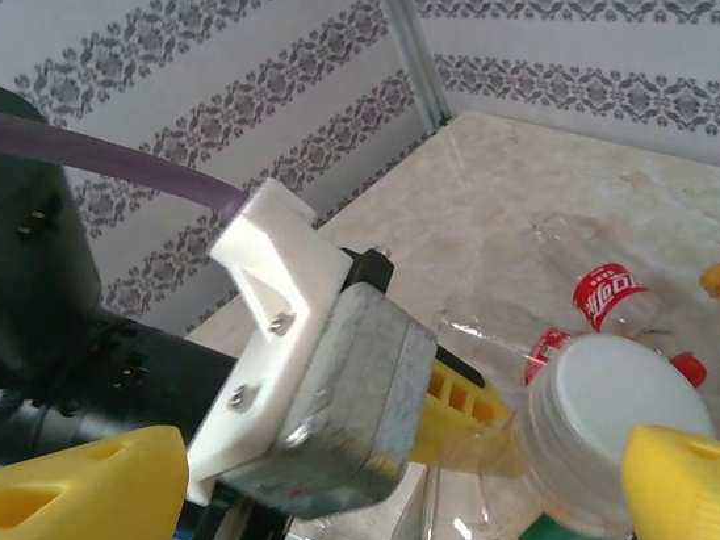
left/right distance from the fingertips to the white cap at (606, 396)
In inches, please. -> right: 1.8
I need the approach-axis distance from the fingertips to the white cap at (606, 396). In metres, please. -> 0.021
